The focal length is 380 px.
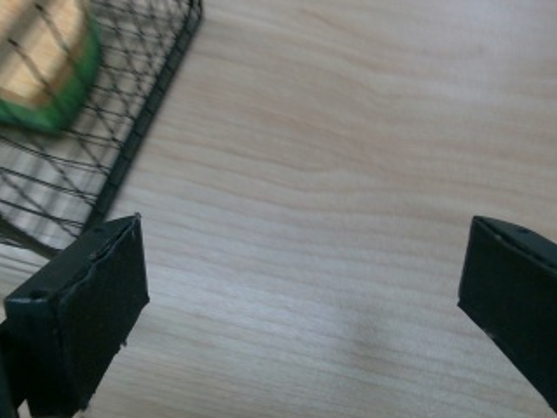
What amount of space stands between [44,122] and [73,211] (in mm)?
38

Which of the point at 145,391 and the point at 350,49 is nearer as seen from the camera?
the point at 145,391

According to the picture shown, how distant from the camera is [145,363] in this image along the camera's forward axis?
0.127 metres

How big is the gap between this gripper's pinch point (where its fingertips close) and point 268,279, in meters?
0.036

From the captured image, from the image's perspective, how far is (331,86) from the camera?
0.595 feet

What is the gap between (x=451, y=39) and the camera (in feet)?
0.652

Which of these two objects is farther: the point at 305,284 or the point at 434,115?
the point at 434,115

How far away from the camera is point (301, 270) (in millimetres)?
143

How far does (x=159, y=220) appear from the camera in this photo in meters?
0.149

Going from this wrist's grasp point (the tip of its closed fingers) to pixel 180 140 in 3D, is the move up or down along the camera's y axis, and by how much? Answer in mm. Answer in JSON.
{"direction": "up", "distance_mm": 36}

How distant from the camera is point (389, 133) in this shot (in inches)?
6.73

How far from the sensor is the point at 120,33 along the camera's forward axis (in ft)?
0.615

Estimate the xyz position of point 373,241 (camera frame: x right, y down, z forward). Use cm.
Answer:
(3.7, 1.3, 14.9)

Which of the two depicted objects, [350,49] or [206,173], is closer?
[206,173]

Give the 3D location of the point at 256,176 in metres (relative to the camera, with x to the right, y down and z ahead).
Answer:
(-0.009, -0.013, 0.158)

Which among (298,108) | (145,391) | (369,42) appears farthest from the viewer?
(369,42)

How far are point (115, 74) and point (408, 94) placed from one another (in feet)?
0.458

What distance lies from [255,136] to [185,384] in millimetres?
102

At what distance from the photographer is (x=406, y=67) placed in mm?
189

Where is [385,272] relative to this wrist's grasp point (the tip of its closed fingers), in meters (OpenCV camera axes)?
(0.034, 0.018, 0.031)

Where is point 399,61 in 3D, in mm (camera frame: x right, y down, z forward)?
(61, -74, 190)

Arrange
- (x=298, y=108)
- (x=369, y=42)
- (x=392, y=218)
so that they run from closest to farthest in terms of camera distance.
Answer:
(x=392, y=218) → (x=298, y=108) → (x=369, y=42)

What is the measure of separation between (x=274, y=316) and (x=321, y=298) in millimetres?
18

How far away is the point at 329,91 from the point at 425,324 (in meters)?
0.110

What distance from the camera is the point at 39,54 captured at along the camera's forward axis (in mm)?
146

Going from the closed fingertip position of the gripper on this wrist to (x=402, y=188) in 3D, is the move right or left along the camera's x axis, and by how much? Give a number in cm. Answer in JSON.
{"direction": "right", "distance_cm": 4.5}
